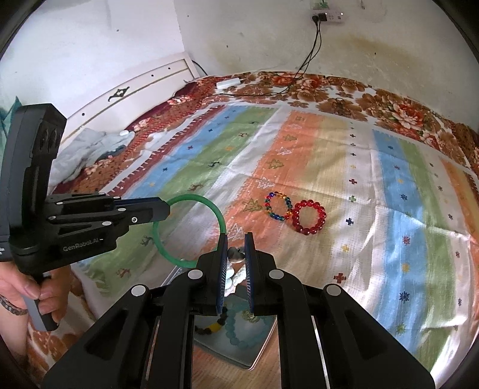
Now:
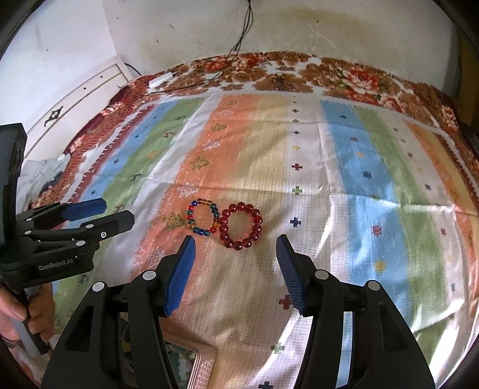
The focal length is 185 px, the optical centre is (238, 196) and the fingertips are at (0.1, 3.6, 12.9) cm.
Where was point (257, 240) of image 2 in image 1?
[321, 229]
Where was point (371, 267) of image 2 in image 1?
[400, 267]
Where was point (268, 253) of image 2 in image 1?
[328, 241]
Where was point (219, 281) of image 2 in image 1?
[288, 257]
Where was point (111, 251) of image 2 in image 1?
[187, 221]
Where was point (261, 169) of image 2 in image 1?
[326, 178]
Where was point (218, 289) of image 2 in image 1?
[287, 264]
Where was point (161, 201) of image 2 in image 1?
[241, 188]
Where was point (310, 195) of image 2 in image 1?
[361, 204]
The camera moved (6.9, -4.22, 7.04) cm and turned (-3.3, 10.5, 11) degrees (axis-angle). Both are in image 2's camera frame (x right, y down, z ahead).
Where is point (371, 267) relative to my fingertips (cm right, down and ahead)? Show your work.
In image 1: (400, 267)
Lens distortion: too large to triangulate
Estimated depth ≈ 19.5 cm
Right of the camera ≈ 18.8 cm
Down from the camera ≈ 10.1 cm
From the fingertips = (right, down, depth) - fingertips = (18.8, 10.1, 19.5) - (0.1, 3.6, 12.9) = (18.7, 6.5, 6.6) cm
Would closing now pinch that exact spot? no
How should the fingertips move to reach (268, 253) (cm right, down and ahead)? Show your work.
In image 1: (328, 241)
Lens distortion: large, but it mostly cancels out here
Without the rotation = (328, 241) rotated by (3.3, -10.5, -11) degrees = (294, 214)
Shift in y = 214 - 253 = -39 px
Pixels from centre = 214 - 196 = 18 px
Depth = (focal length × move down - pixels from centre × move ahead) / shift = (185 × (-4.22) - 18 × 7.04) / (-39) = (-780.7 - 126.72) / (-39) = -907.42 / (-39) = 23.3 cm
Right of the camera ≈ 4.0 cm
Down from the camera ≈ 7.6 cm
From the fingertips = (right, down, depth) - fingertips = (4.0, 7.6, 23.3) - (0.1, 3.6, 12.9) = (3.9, 4.0, 10.4) cm
Would closing now pinch that exact spot? no
